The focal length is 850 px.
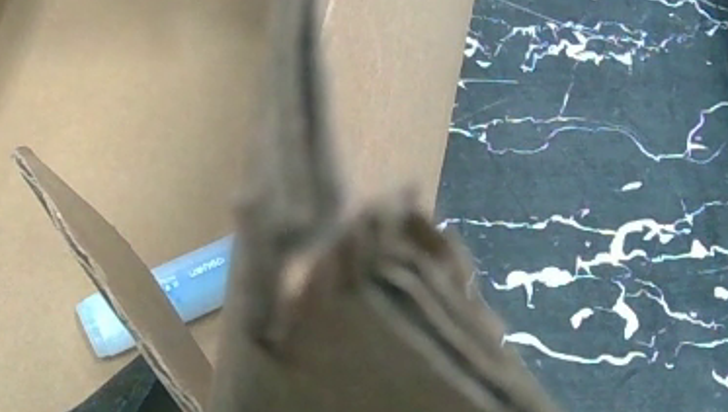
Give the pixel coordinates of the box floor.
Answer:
(0, 174)

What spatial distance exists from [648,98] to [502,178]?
0.293 feet

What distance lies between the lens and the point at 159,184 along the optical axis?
335 mm

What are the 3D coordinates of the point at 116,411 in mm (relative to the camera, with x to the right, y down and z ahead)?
(-31, 26, 103)

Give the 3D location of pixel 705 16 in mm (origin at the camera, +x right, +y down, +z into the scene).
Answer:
(168, -93, 436)

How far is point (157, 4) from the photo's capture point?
0.368 m

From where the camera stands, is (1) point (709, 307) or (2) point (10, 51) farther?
(1) point (709, 307)

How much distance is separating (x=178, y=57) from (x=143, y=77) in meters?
0.018

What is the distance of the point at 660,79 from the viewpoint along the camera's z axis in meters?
0.414

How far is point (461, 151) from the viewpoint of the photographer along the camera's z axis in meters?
0.374

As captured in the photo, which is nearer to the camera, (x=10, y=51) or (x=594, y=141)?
(x=10, y=51)

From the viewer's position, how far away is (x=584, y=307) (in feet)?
1.168

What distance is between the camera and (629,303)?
36.1cm

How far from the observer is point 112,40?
35.7 cm

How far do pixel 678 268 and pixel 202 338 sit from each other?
0.678 feet

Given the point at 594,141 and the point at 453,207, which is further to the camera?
the point at 594,141

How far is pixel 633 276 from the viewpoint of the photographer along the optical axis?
14.44 inches

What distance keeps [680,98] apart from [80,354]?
294 millimetres
